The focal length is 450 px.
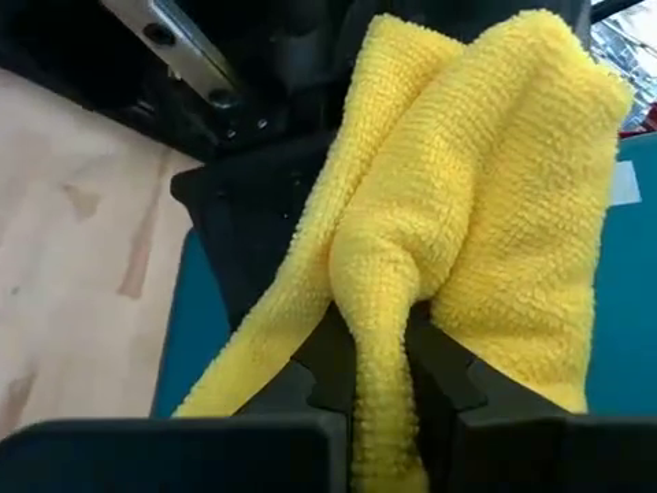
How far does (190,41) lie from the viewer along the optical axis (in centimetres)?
10.3

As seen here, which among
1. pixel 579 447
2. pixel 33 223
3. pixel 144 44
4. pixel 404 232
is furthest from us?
pixel 33 223

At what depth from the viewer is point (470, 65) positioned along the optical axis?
92 millimetres

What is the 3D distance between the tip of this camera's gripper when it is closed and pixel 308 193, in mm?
36

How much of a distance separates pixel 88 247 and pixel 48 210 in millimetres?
36

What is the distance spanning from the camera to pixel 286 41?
110 mm

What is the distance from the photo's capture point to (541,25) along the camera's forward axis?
88mm

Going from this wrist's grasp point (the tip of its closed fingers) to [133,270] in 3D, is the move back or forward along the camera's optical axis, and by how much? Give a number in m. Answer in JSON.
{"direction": "forward", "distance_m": 0.202}

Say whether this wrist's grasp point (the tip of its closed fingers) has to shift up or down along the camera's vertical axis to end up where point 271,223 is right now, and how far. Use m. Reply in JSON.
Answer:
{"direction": "up", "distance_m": 0.025}

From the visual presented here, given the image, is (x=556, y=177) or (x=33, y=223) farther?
(x=33, y=223)

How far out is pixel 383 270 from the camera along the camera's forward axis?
0.086 m

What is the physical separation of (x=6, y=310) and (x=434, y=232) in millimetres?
255

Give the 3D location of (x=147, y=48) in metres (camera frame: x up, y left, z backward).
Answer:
(0.050, 0.046, -0.111)

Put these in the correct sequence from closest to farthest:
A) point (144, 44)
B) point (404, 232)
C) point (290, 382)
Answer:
point (290, 382) < point (404, 232) < point (144, 44)

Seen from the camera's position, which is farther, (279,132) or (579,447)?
(279,132)

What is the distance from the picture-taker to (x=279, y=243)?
0.112 meters

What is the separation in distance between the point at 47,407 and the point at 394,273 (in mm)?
225

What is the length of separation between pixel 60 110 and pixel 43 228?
5.07 inches

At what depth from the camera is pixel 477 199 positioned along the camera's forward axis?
0.094m

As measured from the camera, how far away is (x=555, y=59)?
0.087 m

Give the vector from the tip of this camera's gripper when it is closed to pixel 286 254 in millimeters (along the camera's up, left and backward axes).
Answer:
(17, 22, -2)

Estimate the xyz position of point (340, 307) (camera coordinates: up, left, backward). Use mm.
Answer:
(-12, -2, -90)

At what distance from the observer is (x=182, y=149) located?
424 mm

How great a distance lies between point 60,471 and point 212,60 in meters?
0.095

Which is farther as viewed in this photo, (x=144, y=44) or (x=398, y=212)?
(x=144, y=44)

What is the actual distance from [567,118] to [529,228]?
0.90 inches

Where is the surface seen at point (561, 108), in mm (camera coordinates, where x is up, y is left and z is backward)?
(27, -46, -87)
